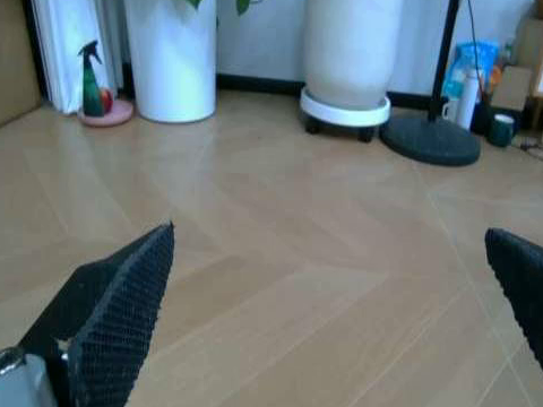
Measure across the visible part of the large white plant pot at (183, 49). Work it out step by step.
Physical size ≈ 33.8 cm
Endpoints: (130, 49), (215, 49)
Size in pixels = 215 − 130 = 85 px
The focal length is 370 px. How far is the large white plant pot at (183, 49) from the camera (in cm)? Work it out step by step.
Distance from the camera = focal length × physical size ÷ size in pixels = 370 × 33.8 ÷ 85 = 147.1 cm
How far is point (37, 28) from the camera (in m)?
1.442
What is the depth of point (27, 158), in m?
1.196
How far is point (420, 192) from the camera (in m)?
1.219
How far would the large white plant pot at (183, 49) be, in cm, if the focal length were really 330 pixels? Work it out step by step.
Distance from the camera = focal length × physical size ÷ size in pixels = 330 × 33.8 ÷ 85 = 131.2 cm
